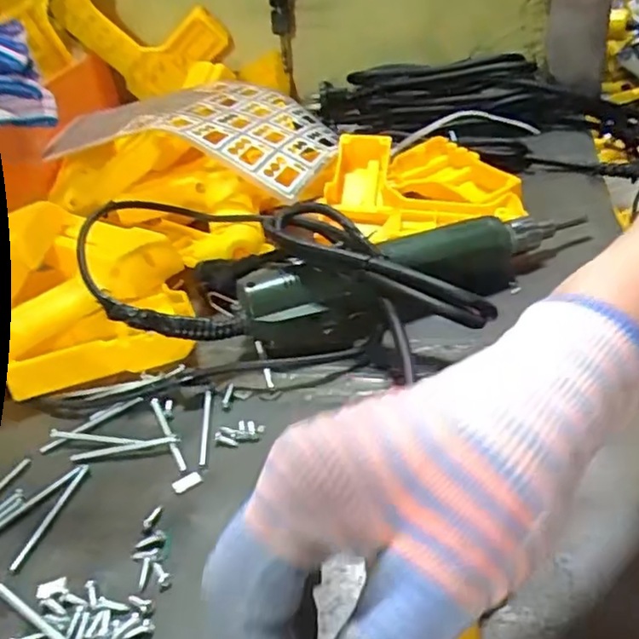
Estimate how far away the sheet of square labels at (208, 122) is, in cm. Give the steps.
Edges: (74, 120), (327, 164)
Actual size ≈ 23.0 cm
Size in pixels = sqrt((327 - 74)^2 + (164 - 120)^2) = 257 px
Focal length ≈ 650 px
Distance from the camera = focal length * actual size / size in pixels = 650 * 23.0 / 257 = 58.2 cm
